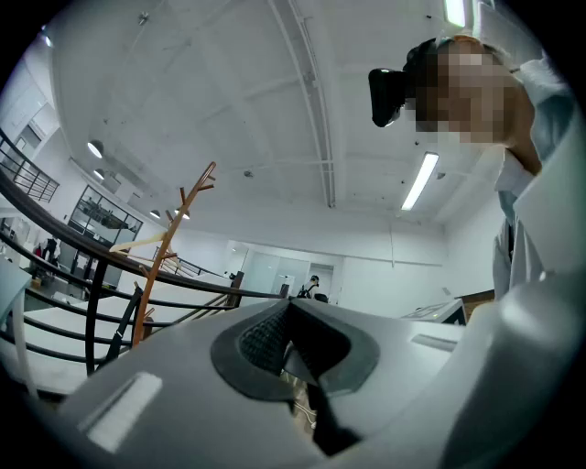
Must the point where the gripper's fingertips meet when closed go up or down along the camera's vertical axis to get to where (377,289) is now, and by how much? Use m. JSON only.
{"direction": "down", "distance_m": 1.133}

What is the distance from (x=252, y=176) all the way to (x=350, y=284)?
114.82 inches

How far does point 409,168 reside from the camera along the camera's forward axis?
6.249 feet

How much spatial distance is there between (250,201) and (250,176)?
76.35 inches

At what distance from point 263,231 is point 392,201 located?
3.32 metres

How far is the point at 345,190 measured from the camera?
2967mm

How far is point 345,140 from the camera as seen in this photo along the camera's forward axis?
193.5cm

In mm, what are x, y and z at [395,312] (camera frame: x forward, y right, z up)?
(2155, 2090, -1615)

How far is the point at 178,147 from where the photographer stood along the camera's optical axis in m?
2.69

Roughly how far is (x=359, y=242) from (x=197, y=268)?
4743 millimetres

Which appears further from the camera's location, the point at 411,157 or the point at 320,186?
the point at 320,186

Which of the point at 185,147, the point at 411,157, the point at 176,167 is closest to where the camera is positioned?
the point at 411,157

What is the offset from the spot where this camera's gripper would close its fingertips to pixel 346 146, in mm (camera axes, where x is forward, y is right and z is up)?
(1909, 932, 1509)

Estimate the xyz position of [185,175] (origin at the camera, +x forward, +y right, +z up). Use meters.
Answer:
(3.540, -3.290, 1.785)

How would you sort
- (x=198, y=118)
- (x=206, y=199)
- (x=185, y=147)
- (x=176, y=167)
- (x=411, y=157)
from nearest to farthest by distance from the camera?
(x=411, y=157) → (x=198, y=118) → (x=185, y=147) → (x=176, y=167) → (x=206, y=199)

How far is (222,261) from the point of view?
4.13 m

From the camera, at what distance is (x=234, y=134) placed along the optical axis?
2.32 m

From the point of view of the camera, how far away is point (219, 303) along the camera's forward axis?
2.94 m

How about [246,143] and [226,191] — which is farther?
[226,191]

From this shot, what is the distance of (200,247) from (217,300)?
249.1 cm

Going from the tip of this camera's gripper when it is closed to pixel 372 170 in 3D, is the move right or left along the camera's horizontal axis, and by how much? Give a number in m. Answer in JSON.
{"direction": "right", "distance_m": 1.532}

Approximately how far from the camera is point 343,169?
239.8 cm

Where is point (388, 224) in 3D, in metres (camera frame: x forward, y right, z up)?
(2.852, 2.297, 0.176)

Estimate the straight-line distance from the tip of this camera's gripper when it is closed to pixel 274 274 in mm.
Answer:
4963

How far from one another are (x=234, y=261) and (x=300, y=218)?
3.05 meters

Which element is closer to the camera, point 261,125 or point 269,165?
point 261,125

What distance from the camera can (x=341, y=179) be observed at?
2.61 meters
